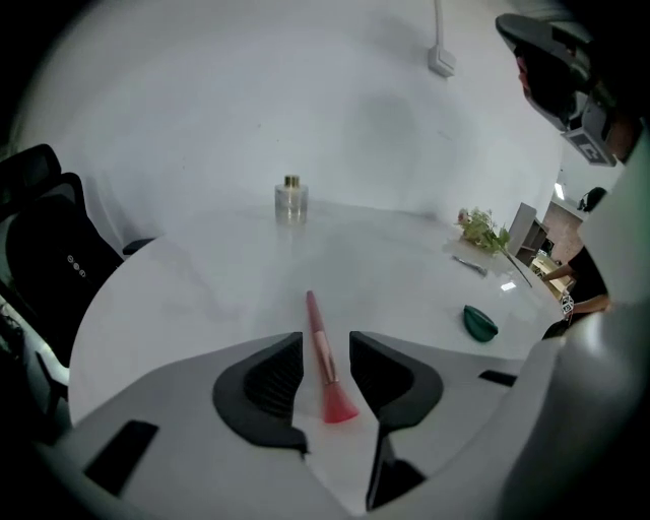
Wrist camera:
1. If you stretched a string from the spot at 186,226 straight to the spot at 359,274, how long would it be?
~14.9 in
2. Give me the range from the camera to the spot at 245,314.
Roughly 5.6 in.
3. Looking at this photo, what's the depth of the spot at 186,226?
Approximately 11.0 in.
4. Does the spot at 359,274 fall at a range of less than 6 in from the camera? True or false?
False.
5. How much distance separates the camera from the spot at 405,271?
The spot at 405,271 sits about 8.9 in away.
